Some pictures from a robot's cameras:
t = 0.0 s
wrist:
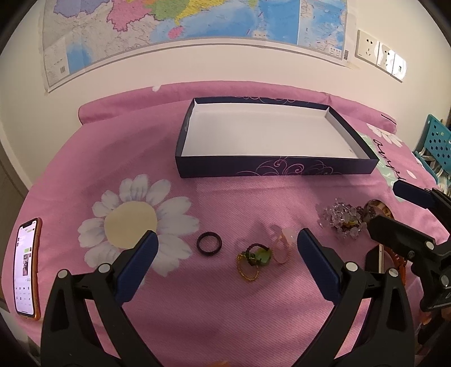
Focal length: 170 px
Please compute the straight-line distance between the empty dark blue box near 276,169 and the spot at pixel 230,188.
5.9cm

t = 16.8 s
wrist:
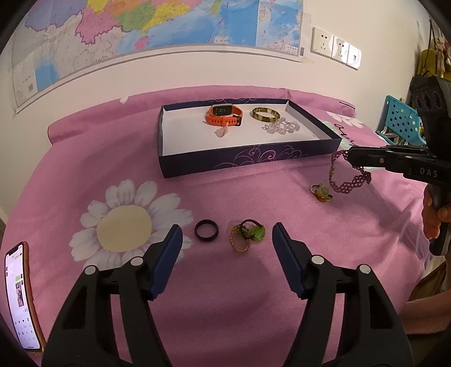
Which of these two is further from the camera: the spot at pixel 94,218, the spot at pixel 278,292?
the spot at pixel 94,218

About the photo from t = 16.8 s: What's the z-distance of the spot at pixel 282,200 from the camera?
18.7cm

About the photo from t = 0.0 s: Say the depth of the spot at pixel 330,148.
25.1cm

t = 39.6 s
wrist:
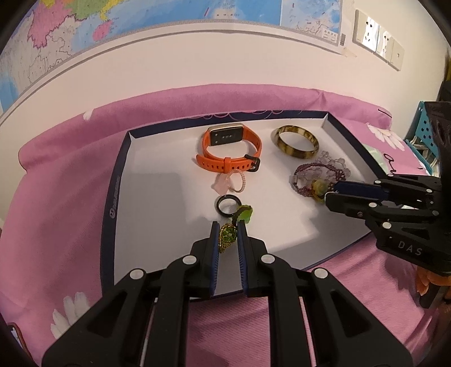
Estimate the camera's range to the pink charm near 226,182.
16.5cm

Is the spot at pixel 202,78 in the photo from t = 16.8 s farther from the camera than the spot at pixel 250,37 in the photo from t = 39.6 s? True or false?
true

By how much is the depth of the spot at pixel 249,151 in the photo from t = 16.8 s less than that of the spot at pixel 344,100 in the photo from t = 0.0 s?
14.9cm

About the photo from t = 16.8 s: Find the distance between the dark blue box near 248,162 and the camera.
22.7cm

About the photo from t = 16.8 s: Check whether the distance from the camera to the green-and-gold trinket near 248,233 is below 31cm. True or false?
true

